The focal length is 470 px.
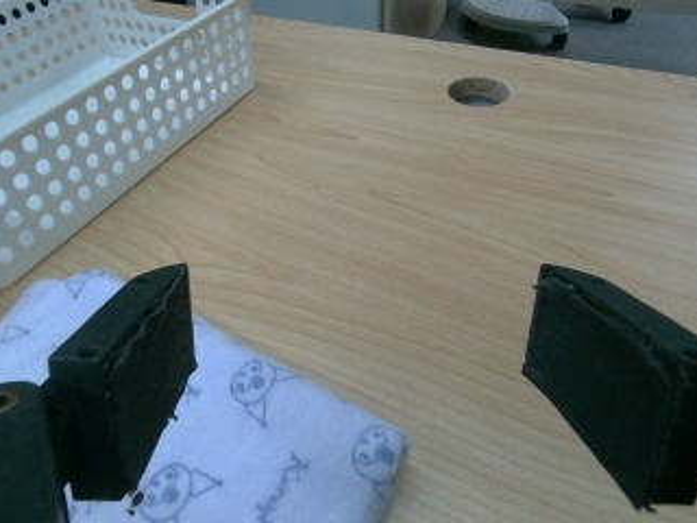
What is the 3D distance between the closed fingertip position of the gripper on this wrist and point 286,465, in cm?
8.9

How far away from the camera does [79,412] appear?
63 mm

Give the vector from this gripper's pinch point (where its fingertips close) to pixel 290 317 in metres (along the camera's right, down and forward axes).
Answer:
(-0.032, 0.020, 0.132)

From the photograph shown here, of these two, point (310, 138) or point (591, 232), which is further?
point (310, 138)

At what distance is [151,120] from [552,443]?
11.89 inches

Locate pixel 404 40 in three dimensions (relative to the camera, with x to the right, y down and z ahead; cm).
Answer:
(5.4, -22.0, 47.4)

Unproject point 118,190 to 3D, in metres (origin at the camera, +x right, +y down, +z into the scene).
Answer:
(-0.157, -0.048, 0.311)

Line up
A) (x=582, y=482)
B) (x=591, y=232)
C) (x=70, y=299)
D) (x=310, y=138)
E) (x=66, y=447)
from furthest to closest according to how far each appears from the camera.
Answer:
(x=310, y=138) → (x=591, y=232) → (x=70, y=299) → (x=582, y=482) → (x=66, y=447)

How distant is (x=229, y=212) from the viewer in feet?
0.995

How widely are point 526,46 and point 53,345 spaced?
1.818 metres

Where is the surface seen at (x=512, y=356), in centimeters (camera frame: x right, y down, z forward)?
(7.7, 4.4, 22.6)

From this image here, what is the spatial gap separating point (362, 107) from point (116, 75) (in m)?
0.187

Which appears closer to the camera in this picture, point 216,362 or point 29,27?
point 216,362

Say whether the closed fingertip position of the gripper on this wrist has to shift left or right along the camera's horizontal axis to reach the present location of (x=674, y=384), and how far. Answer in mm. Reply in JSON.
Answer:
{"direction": "right", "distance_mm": 42}

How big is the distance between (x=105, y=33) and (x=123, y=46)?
0.022 meters

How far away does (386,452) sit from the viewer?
164 mm

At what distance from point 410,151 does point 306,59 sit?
0.182 metres

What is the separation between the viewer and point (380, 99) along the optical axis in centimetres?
39.5

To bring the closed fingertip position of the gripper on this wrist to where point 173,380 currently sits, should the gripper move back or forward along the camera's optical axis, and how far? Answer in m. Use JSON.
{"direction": "back", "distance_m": 0.026}

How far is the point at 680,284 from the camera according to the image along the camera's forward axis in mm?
253

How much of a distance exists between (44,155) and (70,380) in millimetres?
246

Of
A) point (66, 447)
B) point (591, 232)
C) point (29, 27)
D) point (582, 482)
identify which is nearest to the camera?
point (66, 447)

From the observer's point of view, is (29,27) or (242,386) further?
(29,27)

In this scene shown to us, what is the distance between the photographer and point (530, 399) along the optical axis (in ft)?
0.694

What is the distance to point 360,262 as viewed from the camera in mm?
270

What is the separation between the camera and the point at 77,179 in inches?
11.01

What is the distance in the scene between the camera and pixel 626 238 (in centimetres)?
27.7
